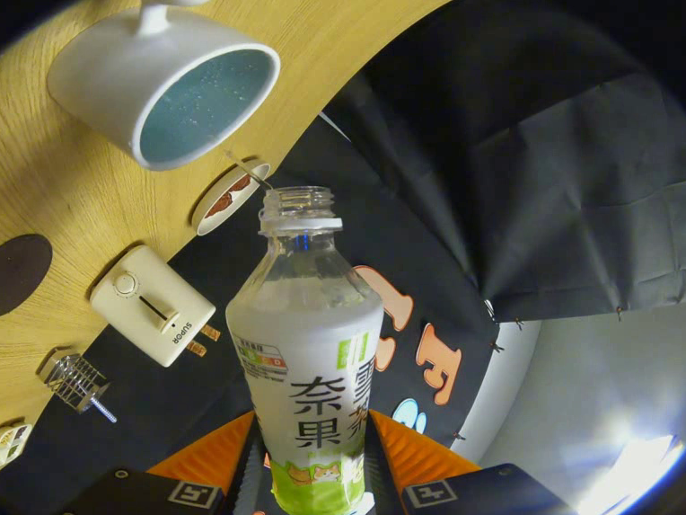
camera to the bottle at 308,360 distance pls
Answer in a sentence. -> The z-distance from the camera to the bottle at 308,360 is 8.1 centimetres.
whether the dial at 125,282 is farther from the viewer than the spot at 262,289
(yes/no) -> Yes.
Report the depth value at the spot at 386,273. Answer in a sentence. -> In camera coordinates, the spot at 386,273 has a depth of 90.0 centimetres.
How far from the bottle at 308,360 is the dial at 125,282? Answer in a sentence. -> As the crow flies, the dial at 125,282 to the bottle at 308,360 is 34.2 centimetres.
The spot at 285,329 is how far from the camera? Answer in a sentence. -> Measured from the camera, the spot at 285,329 is 7.9 centimetres away.
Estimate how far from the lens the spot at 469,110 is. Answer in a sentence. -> The spot at 469,110 has a depth from the camera of 66.1 centimetres.
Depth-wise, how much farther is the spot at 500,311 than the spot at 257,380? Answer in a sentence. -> Taking the spot at 257,380 as the reference, the spot at 500,311 is farther away by 121.7 centimetres.
